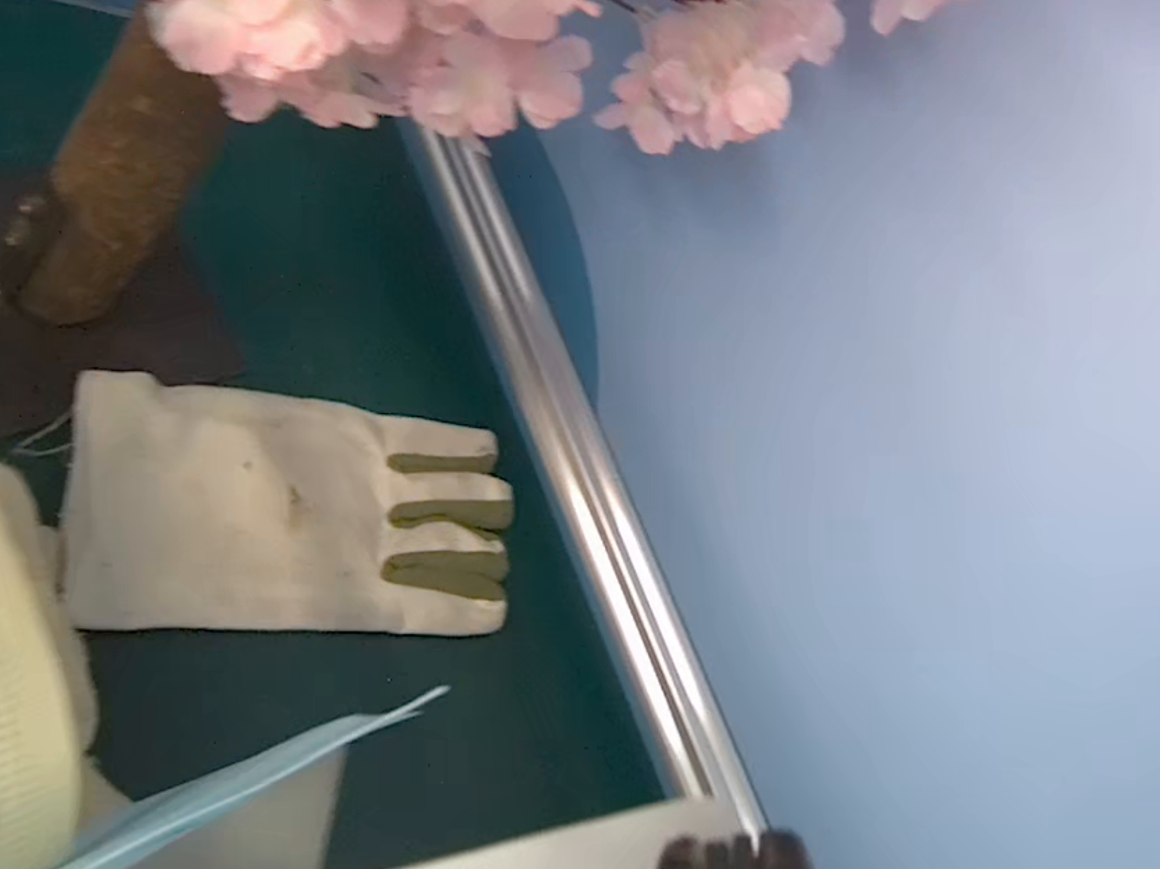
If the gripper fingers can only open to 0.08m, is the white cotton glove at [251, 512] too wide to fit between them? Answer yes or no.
yes

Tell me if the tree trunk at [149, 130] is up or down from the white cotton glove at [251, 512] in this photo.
up

